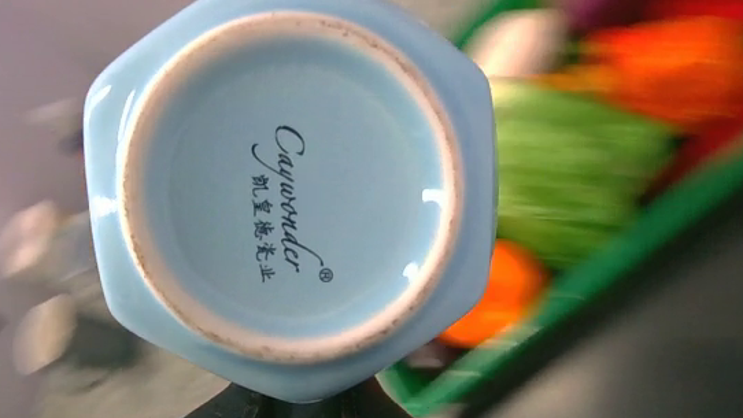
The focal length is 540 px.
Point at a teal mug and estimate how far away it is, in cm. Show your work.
Pixel: (289, 150)
Edge pixels: (89, 191), (495, 175)
Apparent span = √((495 − 89)² + (191 − 175)²) = 406 px
True span ≈ 5.4 cm
Distance from the camera = focal length × true span ÷ apparent span = 540 × 5.4 ÷ 406 = 7.2 cm
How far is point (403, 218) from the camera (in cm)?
7.2
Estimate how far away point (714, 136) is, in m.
0.343
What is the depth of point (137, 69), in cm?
6.7
